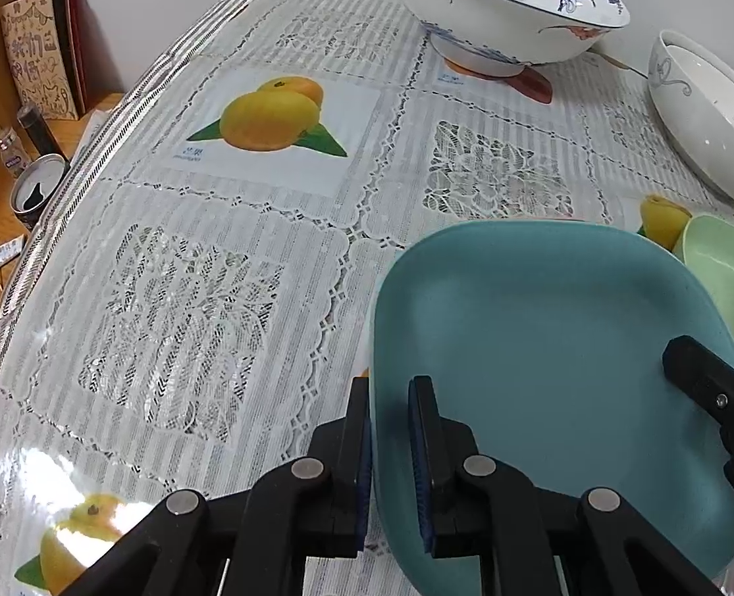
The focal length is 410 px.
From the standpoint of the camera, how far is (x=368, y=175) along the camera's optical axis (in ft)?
0.64

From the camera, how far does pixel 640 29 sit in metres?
0.26

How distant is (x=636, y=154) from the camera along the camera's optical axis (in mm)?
231

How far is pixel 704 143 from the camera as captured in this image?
7.80 inches

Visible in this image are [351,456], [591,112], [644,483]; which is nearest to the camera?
[351,456]

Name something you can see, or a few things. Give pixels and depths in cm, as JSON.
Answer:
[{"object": "teal square plate", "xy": [548, 350], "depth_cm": 14.6}]

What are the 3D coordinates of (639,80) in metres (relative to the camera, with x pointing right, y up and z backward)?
(0.263, 0.212, -0.287)

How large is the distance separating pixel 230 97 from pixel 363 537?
23.2cm

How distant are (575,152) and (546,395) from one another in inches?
6.50

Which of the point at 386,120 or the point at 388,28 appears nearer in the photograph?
the point at 386,120

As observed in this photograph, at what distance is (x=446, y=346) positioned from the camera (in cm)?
14.3

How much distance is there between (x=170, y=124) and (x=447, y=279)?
179 mm

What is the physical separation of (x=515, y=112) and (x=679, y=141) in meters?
0.14

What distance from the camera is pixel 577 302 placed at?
0.15 metres

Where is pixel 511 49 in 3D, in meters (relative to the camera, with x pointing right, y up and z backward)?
(0.084, 0.147, -0.196)

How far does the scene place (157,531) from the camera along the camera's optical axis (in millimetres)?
58

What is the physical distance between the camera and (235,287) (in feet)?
0.54

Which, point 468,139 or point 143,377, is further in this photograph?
point 468,139
